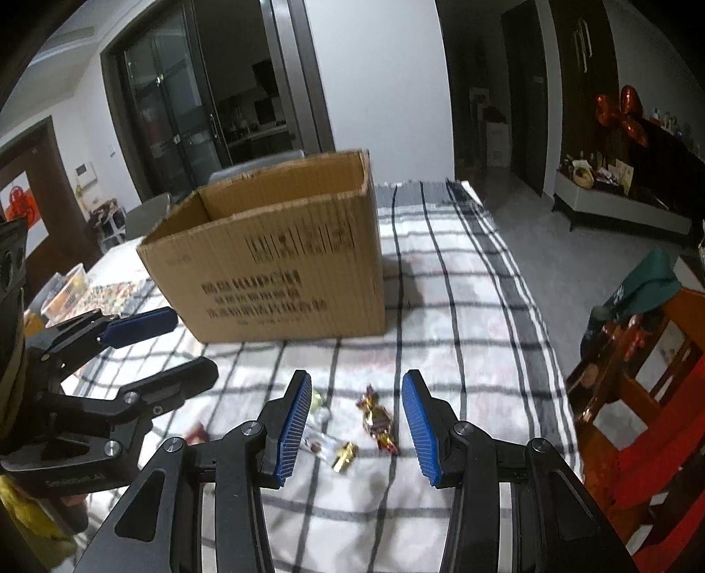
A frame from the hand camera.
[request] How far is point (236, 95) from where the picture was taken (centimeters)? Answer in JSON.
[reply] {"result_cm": 267}
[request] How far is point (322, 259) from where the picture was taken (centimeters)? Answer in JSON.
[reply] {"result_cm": 21}
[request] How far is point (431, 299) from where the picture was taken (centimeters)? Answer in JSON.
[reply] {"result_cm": 30}
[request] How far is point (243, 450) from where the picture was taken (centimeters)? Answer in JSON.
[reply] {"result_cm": 7}
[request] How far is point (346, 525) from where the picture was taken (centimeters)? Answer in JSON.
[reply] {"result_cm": 15}
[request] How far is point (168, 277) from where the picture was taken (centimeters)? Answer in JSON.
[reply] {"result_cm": 22}
